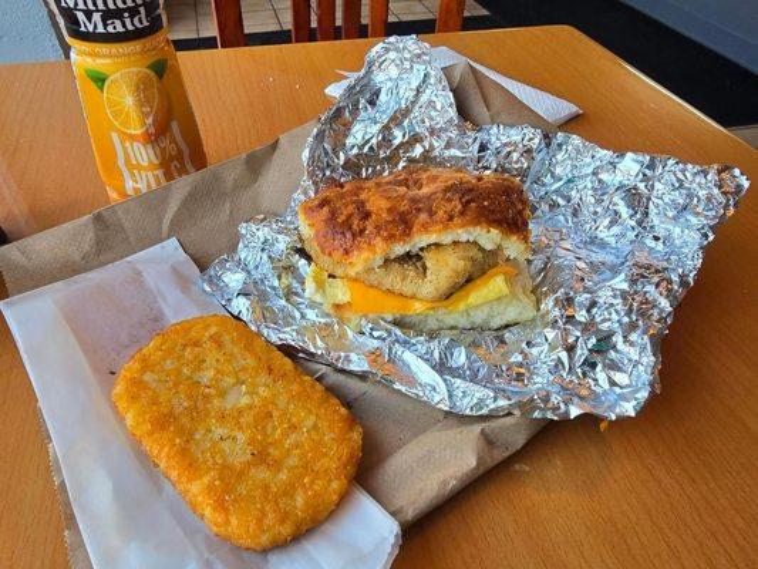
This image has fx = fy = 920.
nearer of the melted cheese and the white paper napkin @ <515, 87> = melted cheese
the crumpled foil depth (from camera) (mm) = 434
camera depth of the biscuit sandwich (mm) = 406
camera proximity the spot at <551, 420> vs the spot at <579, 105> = spot at <551, 420>
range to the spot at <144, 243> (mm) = 432
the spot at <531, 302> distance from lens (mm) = 408
